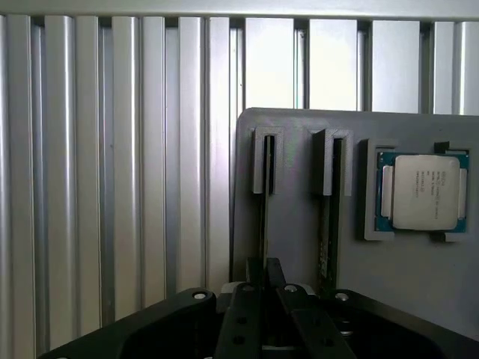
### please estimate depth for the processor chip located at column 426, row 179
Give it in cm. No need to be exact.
16 centimetres from the camera.

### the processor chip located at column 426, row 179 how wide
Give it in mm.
Around 37 millimetres across.

